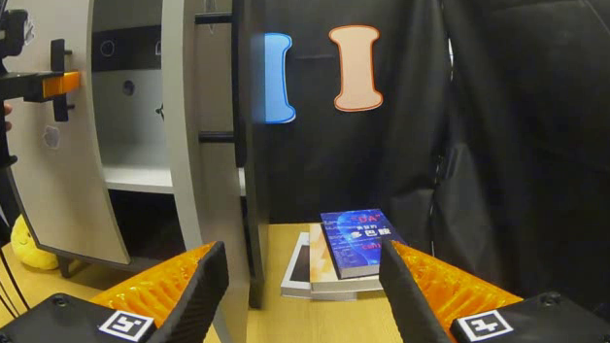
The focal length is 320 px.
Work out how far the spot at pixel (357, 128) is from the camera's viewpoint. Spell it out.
Ninety-five centimetres

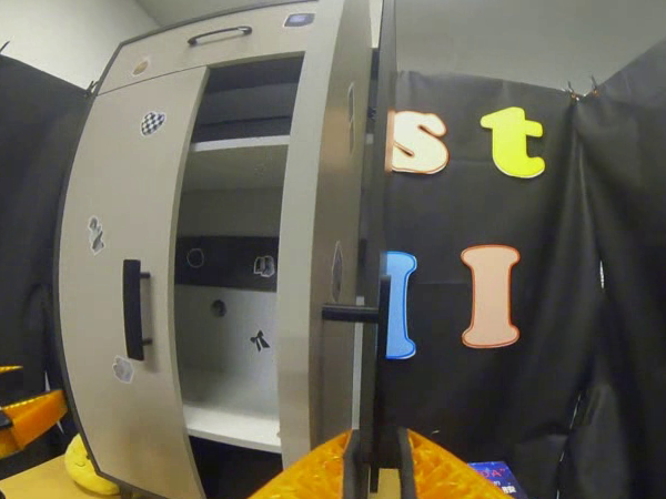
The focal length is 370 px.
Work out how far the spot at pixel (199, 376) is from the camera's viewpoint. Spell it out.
Sixty-four centimetres

